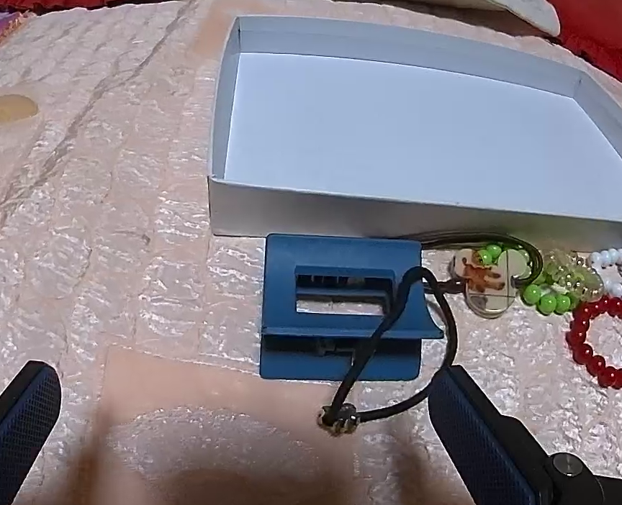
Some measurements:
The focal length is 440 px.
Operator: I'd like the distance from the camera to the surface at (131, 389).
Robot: Its depth is about 148 mm.
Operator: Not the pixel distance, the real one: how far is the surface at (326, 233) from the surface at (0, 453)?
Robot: About 161 mm apart.
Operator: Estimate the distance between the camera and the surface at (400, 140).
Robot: The depth is 268 mm.
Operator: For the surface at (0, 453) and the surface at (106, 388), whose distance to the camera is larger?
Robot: The surface at (106, 388) is more distant.
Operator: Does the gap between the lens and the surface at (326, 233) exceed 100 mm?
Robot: yes
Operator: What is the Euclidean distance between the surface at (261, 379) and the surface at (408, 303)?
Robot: About 61 mm apart.
